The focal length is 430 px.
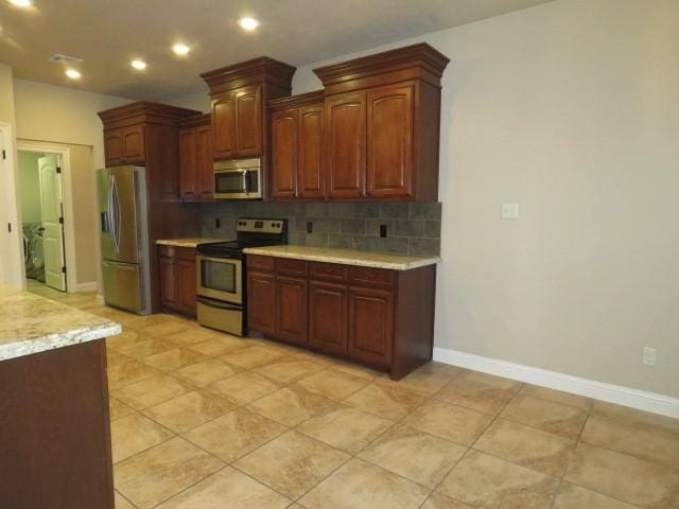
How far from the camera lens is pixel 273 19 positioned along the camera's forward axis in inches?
128

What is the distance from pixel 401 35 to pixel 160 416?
11.0 feet

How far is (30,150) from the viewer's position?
5176 millimetres

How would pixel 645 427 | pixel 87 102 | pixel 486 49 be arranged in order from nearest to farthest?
pixel 645 427 < pixel 486 49 < pixel 87 102

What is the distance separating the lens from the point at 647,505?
1.91 m

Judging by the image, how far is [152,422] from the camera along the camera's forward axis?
2.58 m

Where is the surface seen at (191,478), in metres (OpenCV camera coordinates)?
(-0.71, 1.07, 2.05)

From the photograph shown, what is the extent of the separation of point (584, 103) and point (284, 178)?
2.47 m

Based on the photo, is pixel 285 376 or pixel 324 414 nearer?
pixel 324 414

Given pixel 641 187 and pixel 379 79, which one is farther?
pixel 379 79

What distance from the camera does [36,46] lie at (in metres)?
3.84

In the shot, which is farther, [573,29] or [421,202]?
[421,202]

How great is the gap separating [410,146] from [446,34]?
1.00 meters

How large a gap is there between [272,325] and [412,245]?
4.84ft

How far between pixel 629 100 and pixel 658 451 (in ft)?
6.79

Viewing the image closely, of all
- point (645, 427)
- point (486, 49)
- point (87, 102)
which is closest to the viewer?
point (645, 427)

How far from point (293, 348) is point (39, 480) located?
268 centimetres

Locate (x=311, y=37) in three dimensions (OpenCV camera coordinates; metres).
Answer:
(-0.23, -1.81, 3.60)

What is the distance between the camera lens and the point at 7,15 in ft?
10.6

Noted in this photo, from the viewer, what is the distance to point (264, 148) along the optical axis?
413cm

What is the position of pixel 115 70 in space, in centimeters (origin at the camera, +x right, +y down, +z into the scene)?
(-237, -194, 454)

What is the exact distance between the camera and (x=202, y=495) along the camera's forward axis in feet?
6.34

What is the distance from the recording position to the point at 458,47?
3.34 meters
